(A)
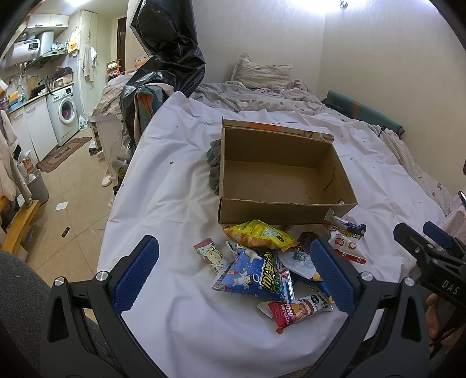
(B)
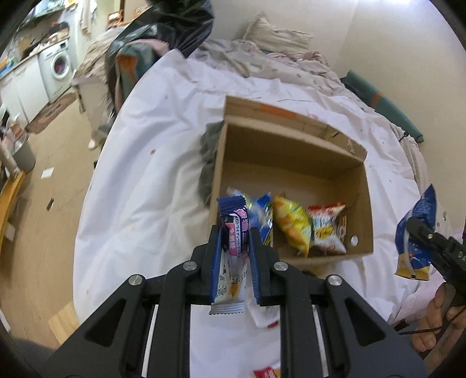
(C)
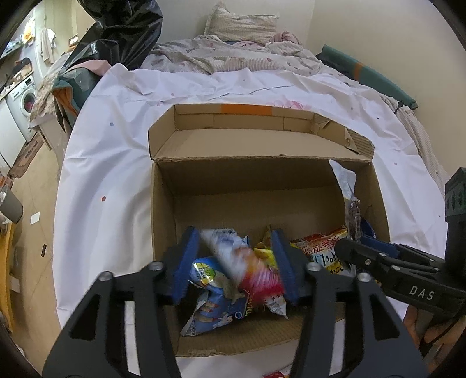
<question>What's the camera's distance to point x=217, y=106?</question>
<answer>Around 30.1 centimeters</answer>
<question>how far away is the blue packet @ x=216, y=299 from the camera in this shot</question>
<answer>Around 14.0 centimeters</answer>
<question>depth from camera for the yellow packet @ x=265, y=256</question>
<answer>Around 17.3 centimeters</answer>
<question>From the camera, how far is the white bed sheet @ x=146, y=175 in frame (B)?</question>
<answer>Around 32.3 centimeters</answer>
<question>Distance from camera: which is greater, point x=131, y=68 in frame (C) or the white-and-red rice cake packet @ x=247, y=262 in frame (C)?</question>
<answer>Point x=131, y=68 in frame (C)</answer>
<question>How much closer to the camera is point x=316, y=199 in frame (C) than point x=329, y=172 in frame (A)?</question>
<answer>13.9 centimeters</answer>
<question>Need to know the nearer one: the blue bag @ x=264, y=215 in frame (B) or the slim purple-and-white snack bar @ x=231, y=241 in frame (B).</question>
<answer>The slim purple-and-white snack bar</answer>
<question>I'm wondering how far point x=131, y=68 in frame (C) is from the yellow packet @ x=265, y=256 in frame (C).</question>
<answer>Around 66.3 centimeters</answer>
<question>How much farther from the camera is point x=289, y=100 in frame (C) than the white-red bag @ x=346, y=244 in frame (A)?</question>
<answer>22.3 centimeters</answer>
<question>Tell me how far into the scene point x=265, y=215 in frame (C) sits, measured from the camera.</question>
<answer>Around 25.5 centimeters</answer>
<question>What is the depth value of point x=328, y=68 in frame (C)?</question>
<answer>Around 81.7 centimeters</answer>
